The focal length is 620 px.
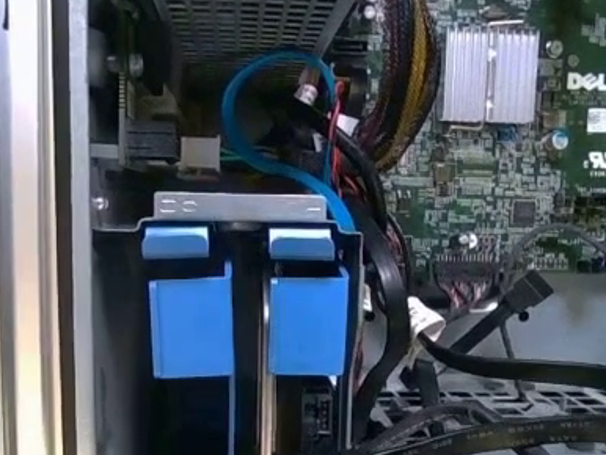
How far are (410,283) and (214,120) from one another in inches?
5.09

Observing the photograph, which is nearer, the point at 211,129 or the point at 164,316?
the point at 164,316

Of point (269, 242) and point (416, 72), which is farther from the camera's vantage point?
point (416, 72)

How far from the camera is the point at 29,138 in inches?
11.90

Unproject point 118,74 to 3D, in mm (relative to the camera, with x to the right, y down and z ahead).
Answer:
(-50, -41, 169)

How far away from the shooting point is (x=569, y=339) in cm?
32.7

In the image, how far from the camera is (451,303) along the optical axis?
0.298 m

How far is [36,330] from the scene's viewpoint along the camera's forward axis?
0.303m

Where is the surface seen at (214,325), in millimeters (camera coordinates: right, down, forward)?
(-23, 25, 158)

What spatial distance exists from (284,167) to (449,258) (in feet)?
0.401

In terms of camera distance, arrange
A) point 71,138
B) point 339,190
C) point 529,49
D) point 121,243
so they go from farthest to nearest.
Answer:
1. point 529,49
2. point 339,190
3. point 121,243
4. point 71,138

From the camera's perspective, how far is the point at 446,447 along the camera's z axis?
0.168m

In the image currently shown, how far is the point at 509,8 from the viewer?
11.92 inches

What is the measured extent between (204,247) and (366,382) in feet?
0.297

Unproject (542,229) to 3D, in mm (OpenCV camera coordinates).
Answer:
(116, 2, 307)

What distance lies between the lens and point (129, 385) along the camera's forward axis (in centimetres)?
19.9

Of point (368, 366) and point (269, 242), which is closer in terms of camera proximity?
point (269, 242)

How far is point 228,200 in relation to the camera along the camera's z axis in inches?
6.25

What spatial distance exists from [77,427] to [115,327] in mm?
37

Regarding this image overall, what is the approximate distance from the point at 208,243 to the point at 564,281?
0.233 metres

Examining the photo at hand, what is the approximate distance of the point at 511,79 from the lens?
0.296m

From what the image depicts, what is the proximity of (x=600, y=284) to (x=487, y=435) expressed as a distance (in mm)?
194

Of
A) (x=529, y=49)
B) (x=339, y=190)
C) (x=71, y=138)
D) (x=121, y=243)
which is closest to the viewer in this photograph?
(x=71, y=138)
